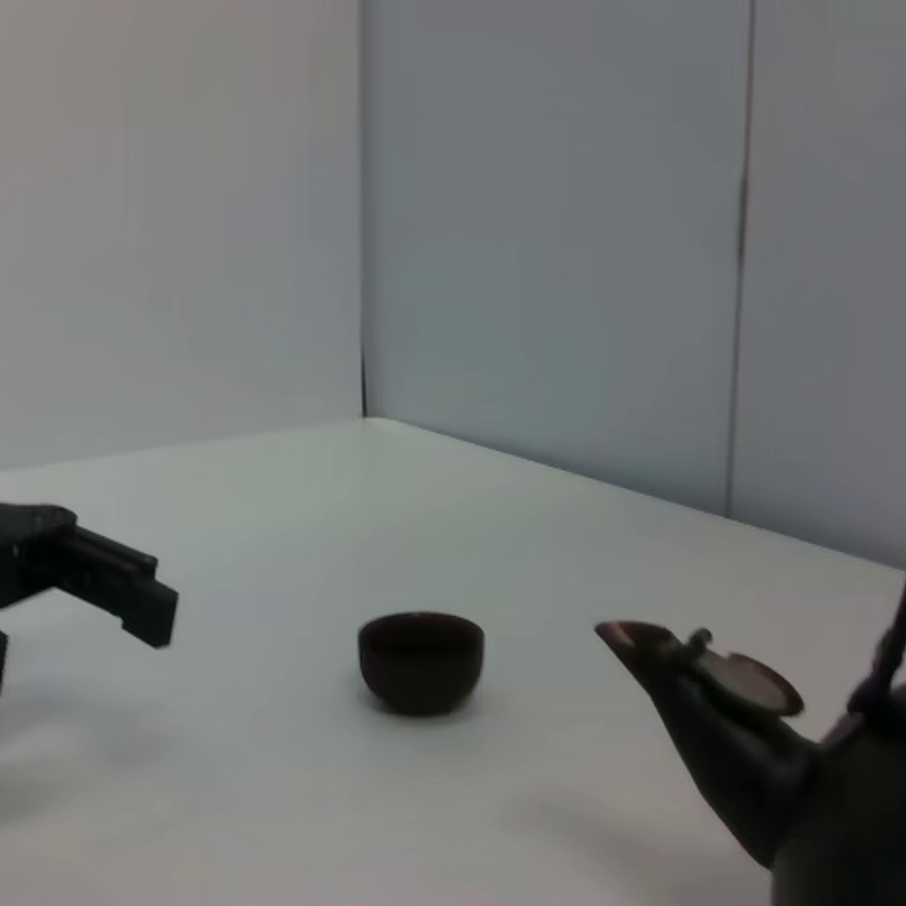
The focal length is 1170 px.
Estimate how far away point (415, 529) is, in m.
0.708
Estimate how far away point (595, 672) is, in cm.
50.0
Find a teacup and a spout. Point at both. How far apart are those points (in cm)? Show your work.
Teacup: at (422, 661), depth ≈ 44.5 cm
Spout: at (701, 701), depth ≈ 29.6 cm
Offset in the image plane ≈ 5.7 cm
Depth offset = 44.5 - 29.6 = 14.9 cm
Distance = √(offset in the image plane² + depth offset²) = √(5.7² + 14.9²) = 16.0 cm
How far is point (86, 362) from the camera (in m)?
0.899
